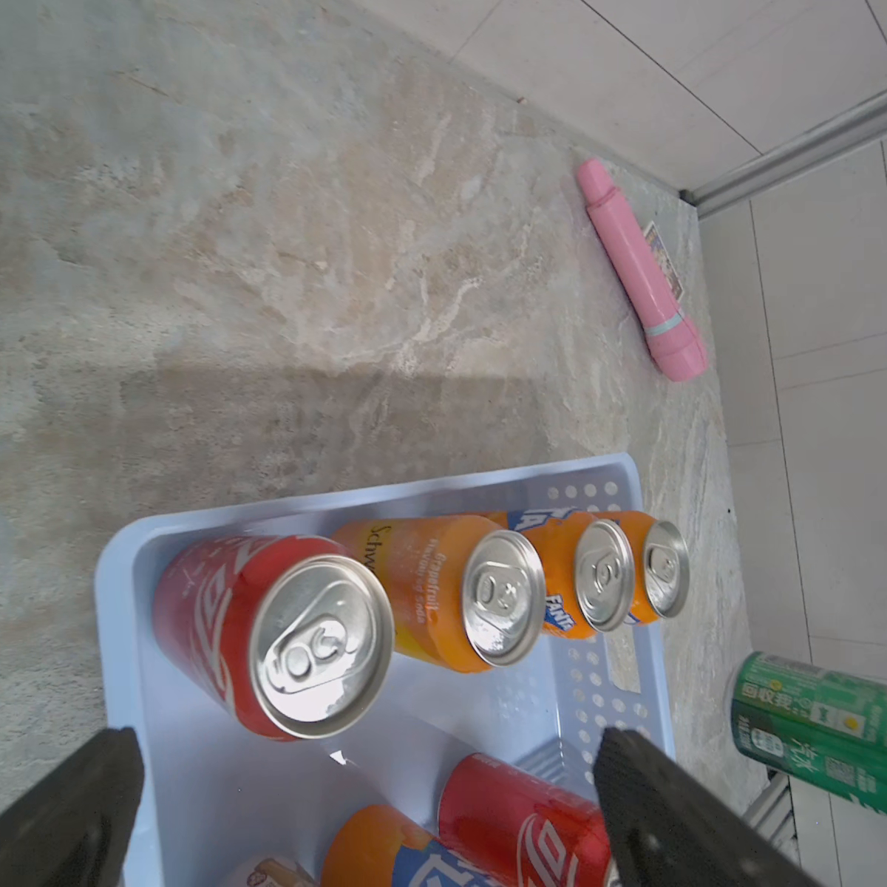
[request] Along the line the hand is pointing, how far ahead of the fingertips does the red Coca-Cola can at pixel <263, 637> lie?
[A] 5cm
[B] 2cm
[C] 1cm
[reply] [A]
[request] Where's the red Coca-Cola can at pixel <263, 637> relative to the claw, left or right?
[A] right
[B] left
[reply] [B]
